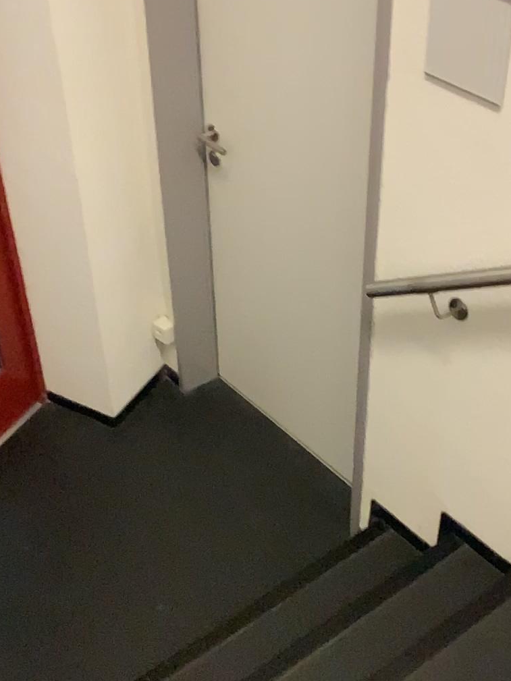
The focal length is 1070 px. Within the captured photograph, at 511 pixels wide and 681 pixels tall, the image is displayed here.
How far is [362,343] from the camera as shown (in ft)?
9.40

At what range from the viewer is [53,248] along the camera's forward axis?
339 centimetres

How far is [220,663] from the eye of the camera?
2743 millimetres

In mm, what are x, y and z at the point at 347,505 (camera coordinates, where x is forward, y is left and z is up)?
(3229, -277, -501)

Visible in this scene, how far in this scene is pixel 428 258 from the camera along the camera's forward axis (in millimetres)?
2542

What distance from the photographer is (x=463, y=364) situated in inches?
102

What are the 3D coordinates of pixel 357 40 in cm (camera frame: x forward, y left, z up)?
(264, -25, 73)

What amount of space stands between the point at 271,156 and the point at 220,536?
119cm

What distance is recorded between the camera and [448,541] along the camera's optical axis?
292 centimetres

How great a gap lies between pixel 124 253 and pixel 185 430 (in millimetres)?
672

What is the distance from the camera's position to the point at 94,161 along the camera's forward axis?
320cm

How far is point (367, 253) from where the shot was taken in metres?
2.75

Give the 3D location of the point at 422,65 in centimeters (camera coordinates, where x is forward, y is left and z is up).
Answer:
(227, -35, 57)

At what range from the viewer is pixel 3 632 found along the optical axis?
3103 millimetres
